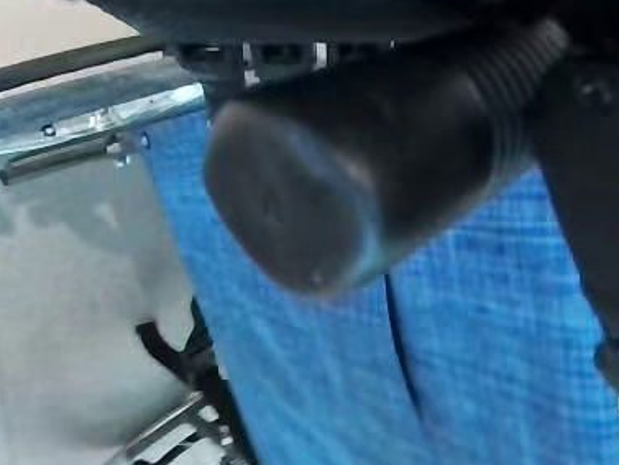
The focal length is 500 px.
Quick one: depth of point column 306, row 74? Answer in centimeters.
Approximately 6.4cm
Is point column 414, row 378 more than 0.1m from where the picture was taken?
Yep
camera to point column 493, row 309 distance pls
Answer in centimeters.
Approximately 23.6cm
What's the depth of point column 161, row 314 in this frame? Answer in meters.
Approximately 0.704m
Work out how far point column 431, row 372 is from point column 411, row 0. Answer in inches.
Approximately 10.1in
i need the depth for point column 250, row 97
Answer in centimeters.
Approximately 6.3cm
